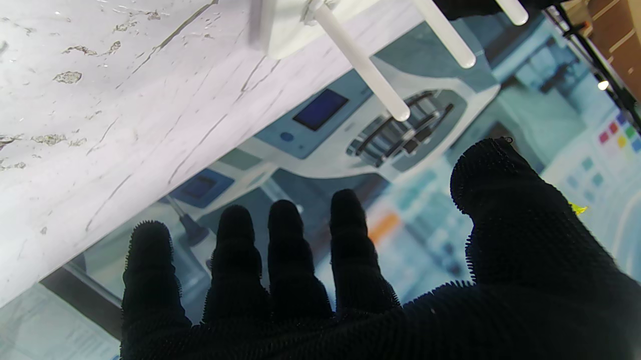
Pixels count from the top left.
**What distance is there between the surface at (263, 25) and the surface at (330, 127) (cm)? Return JSON.**
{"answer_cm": 47.7}

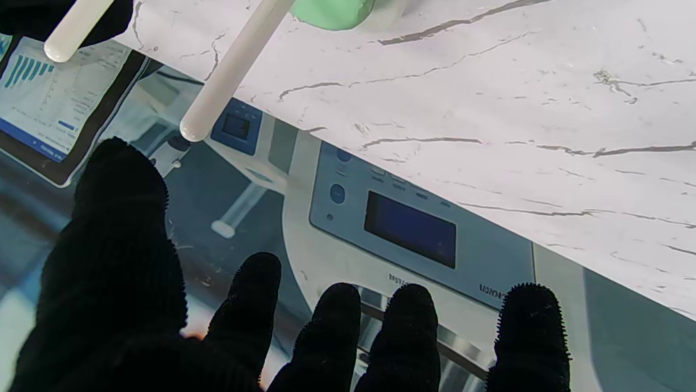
**What distance is there between the surface at (514, 112) and the surface at (457, 211) (cm)? Return JSON.**
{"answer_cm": 36.9}

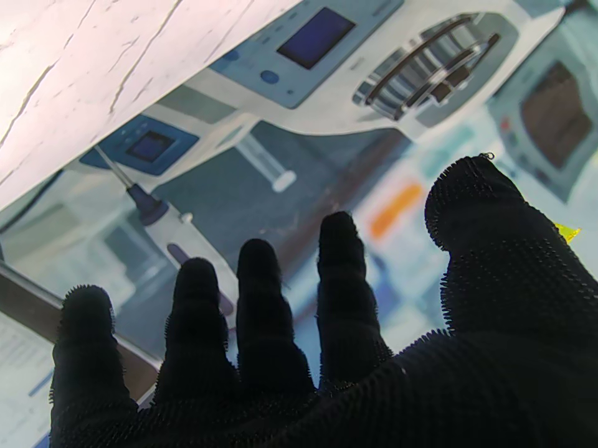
**What distance is there between the surface at (42, 221) and the surface at (253, 44) (cm)? Return JSON.**
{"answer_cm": 40.1}

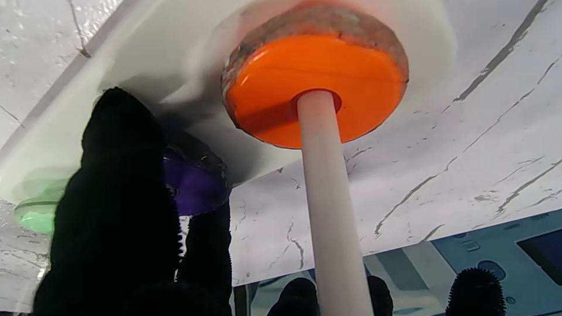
**What distance is there between the surface at (515, 195) and the surface at (202, 17) (cm)? Return JSON.**
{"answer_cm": 21.7}

